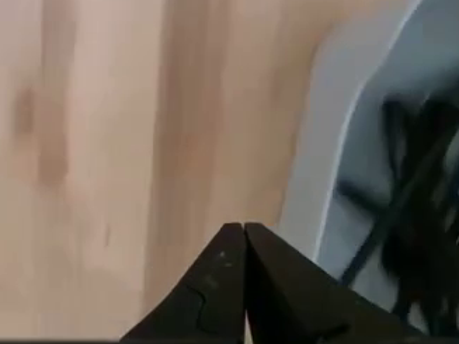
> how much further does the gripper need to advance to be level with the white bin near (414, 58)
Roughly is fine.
roughly 4 in
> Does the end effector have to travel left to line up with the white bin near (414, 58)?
nope
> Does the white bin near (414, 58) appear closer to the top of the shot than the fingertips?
yep
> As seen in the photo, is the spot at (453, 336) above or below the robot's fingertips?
below
